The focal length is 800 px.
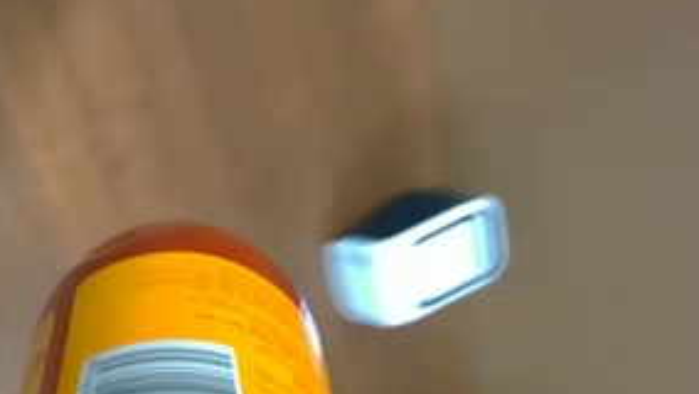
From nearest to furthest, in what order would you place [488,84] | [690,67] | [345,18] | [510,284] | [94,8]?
[94,8] < [690,67] < [345,18] < [488,84] < [510,284]

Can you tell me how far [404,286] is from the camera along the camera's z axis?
0.69 meters

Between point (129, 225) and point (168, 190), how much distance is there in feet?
0.13

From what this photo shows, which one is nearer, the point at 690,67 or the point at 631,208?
the point at 690,67

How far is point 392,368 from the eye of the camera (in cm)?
80.6

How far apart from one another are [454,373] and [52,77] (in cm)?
56.7

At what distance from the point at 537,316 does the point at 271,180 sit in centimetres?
32.1

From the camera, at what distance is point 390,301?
68.9cm

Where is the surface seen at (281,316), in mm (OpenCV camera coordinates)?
(-10, 17, 116)

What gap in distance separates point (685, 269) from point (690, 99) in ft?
0.47

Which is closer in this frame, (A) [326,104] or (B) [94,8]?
(B) [94,8]

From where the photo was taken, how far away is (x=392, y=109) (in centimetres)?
73.0

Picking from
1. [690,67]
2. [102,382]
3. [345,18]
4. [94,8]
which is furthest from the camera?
[345,18]

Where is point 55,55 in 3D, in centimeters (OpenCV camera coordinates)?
(-18.3, -9.0, 48.3)

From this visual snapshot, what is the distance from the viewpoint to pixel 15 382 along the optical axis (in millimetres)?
497

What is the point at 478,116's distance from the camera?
748 mm

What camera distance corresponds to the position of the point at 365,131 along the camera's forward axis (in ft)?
2.33

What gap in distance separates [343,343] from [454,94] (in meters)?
0.24

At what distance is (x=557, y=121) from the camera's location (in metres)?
0.70

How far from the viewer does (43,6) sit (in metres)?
0.47

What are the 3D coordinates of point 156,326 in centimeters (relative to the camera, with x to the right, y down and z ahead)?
(-2.5, 1.7, 10.1)

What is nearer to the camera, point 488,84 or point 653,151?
point 653,151

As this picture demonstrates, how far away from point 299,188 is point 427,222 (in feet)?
0.35
